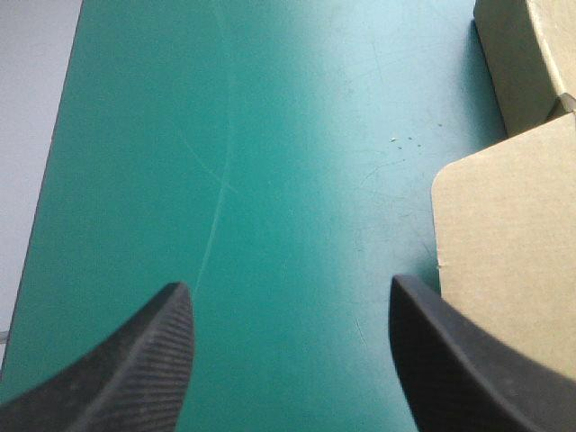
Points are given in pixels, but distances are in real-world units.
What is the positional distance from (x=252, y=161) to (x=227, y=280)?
11.5 centimetres

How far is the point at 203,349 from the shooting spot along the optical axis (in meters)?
0.357

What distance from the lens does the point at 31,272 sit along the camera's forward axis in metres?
0.413

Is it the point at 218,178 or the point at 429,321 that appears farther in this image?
the point at 218,178

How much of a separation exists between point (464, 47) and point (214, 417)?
1.295ft

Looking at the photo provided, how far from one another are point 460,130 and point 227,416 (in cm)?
30.4

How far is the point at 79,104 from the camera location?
490 millimetres

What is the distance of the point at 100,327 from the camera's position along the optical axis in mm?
379

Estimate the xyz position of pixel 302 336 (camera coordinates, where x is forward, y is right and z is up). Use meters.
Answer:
(0.347, 0.015, -0.111)

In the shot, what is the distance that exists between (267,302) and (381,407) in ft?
0.369

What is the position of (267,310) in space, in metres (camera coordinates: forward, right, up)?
(0.361, -0.013, -0.094)

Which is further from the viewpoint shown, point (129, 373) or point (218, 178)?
point (218, 178)

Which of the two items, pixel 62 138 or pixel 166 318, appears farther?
pixel 62 138

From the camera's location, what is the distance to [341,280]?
14.16 inches

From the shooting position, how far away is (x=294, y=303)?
0.359 metres

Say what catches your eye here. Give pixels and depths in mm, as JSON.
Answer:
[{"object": "tray wall", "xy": [526, 55], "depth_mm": 339}]

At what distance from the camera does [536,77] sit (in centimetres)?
32.5

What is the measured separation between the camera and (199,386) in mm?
346
